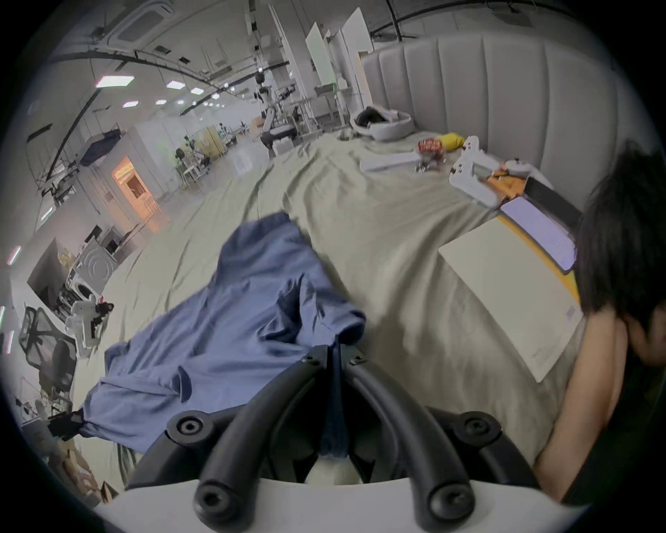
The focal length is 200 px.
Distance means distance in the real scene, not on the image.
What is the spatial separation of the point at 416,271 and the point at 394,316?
0.064 metres

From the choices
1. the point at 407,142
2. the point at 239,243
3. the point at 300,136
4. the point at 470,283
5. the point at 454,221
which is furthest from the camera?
the point at 300,136

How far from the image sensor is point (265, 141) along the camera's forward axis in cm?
316.6

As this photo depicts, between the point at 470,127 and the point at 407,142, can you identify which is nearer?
the point at 470,127

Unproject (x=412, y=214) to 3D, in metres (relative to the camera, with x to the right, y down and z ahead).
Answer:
(0.127, -0.083, 0.291)

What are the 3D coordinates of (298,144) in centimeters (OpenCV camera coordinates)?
(-59.3, -212.7, 297.2)

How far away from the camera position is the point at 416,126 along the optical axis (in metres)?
0.550

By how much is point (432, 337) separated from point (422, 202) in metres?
0.228

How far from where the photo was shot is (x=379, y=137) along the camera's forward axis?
21.17 inches

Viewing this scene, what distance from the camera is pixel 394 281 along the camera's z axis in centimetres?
22.3

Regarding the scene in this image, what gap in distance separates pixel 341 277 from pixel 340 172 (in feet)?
1.048

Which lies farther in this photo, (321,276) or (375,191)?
(375,191)

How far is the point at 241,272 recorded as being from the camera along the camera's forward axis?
0.951 ft

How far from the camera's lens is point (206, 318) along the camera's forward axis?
0.252 meters

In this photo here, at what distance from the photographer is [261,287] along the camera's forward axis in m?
0.258

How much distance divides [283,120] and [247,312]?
171.74 inches

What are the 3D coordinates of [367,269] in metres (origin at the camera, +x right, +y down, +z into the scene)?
(0.044, 0.003, 0.249)

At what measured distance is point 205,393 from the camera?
169 mm

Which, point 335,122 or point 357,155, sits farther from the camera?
point 335,122

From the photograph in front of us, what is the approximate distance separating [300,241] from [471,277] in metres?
0.245

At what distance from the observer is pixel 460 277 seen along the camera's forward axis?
0.205 metres

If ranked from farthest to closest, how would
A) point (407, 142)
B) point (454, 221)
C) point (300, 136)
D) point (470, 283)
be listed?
point (300, 136), point (407, 142), point (454, 221), point (470, 283)

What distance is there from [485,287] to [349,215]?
0.236 metres
